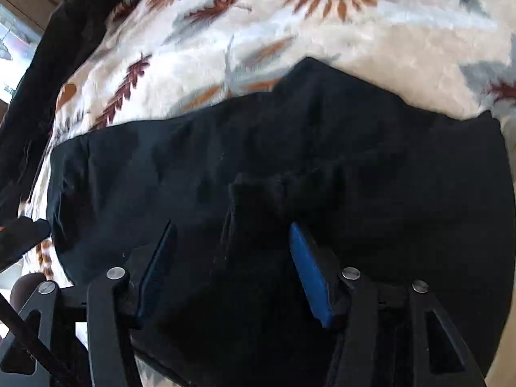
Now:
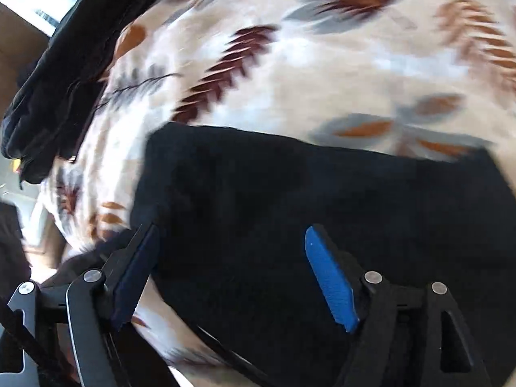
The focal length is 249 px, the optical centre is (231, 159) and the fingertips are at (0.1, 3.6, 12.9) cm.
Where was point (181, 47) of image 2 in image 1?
[93, 91]
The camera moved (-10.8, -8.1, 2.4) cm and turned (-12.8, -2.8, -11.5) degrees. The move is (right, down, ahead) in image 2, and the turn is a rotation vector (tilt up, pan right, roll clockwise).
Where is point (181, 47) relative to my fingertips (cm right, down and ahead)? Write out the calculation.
In image 1: (93, 91)
Lens distortion: too large to triangulate
Depth by eye ~ 29.7 cm
Right of the camera ~ -6.5 cm
Down from the camera ~ -14.6 cm
From the fingertips = (right, down, depth) - fingertips = (-6.5, -14.6, 29.7) - (0.1, 3.6, 12.9) = (-6.6, -18.2, 16.8) cm
Would the fingertips close on that exact spot? no
